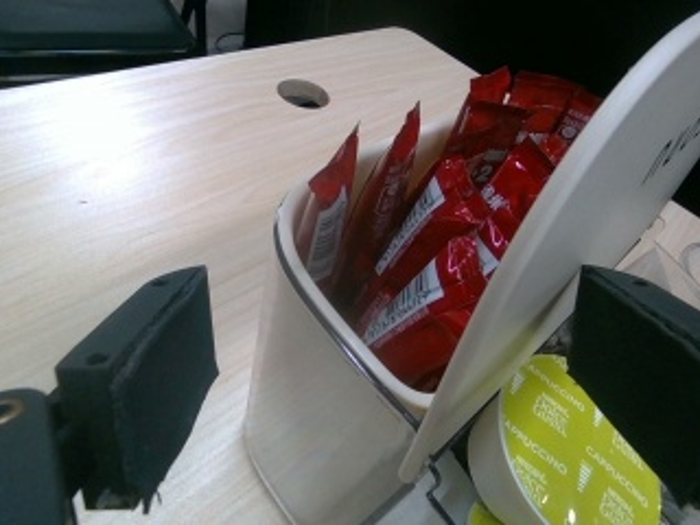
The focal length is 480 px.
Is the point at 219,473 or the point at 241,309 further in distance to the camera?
the point at 241,309

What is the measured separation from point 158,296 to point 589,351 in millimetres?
75

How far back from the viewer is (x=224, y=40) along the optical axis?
1.657 m

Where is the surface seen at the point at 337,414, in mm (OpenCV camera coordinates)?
(-3, 40, 126)

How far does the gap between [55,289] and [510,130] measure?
0.231 meters

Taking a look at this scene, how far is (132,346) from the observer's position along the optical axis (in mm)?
67

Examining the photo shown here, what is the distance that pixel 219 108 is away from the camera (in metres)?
0.387

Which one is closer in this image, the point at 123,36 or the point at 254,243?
the point at 254,243

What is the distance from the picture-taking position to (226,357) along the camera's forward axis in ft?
0.802

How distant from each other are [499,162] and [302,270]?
9.2 cm

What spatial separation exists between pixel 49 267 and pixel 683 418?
0.278 metres

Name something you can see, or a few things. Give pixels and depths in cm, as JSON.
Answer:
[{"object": "box", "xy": [318, 403], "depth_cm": 13.2}]

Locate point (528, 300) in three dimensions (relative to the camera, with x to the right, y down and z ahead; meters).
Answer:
(0.028, 0.006, 0.076)

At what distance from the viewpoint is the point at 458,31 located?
3.278 ft

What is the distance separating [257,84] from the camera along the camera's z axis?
42.5 cm

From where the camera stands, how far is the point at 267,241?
304 mm

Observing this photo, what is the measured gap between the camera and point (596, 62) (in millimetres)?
816

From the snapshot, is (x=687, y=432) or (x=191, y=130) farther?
(x=191, y=130)
